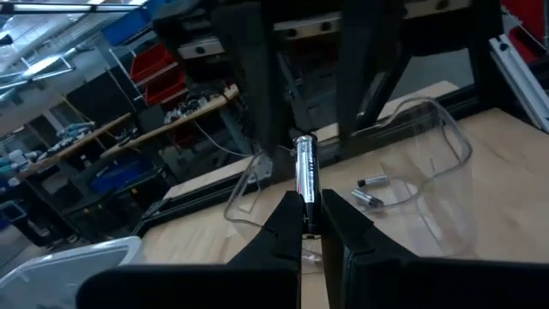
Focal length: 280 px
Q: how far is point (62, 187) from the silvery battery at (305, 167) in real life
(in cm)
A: 379
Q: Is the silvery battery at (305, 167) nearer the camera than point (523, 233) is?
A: Yes.
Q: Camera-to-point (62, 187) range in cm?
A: 304
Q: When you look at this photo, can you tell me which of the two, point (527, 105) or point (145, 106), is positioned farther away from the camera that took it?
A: point (145, 106)
